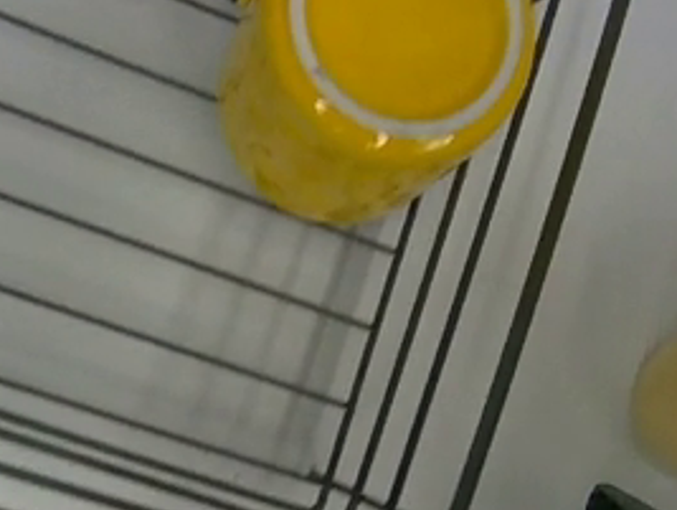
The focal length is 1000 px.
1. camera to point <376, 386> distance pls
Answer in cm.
Point <376, 386> is at a depth of 38.5 centimeters.
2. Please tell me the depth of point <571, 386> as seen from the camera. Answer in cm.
The camera sees point <571, 386> at a depth of 40.6 centimeters.
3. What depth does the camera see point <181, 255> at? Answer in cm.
Point <181, 255> is at a depth of 37.1 centimeters.
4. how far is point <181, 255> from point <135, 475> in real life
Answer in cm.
The segment joining point <135, 475> and point <181, 255> has a length of 8.3 centimeters.
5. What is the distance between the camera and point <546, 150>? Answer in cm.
From the lens, point <546, 150> is about 42.0 centimeters away.
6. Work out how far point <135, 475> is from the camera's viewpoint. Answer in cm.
Relative to the camera, point <135, 475> sits at a depth of 35.5 centimeters.
